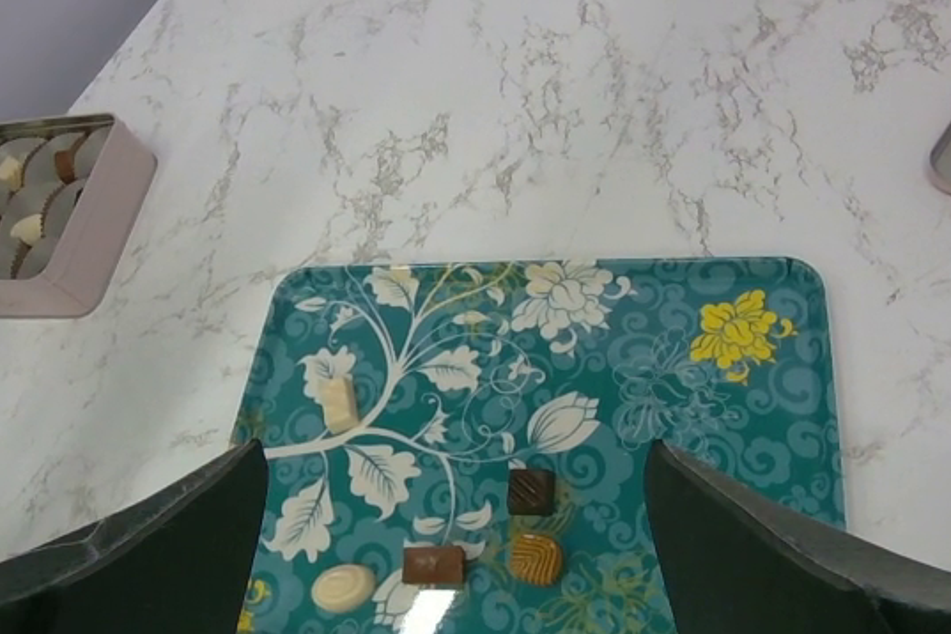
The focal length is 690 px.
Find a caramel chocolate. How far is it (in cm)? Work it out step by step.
Pixel: (434, 567)
Edges: (402, 565), (463, 565)
Apparent size = 463 − 402 = 61 px
Actual size ≈ 3.5 cm
Depth = focal length × actual size / apparent size = 690 × 3.5 / 61 = 39.6 cm
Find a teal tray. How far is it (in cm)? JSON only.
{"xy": [489, 369], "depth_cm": 45.9}
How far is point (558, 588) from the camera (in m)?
0.39
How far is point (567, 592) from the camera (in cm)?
38.5
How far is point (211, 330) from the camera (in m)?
0.54
